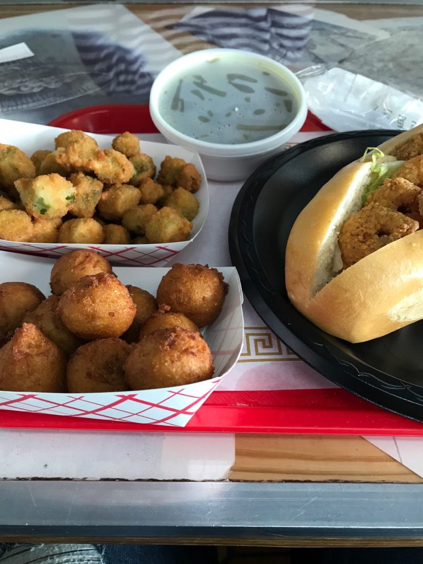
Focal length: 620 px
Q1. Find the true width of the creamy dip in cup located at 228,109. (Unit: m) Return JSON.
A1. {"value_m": 0.117}

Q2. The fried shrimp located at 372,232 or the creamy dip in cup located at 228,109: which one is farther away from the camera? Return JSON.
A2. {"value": "creamy dip in cup"}

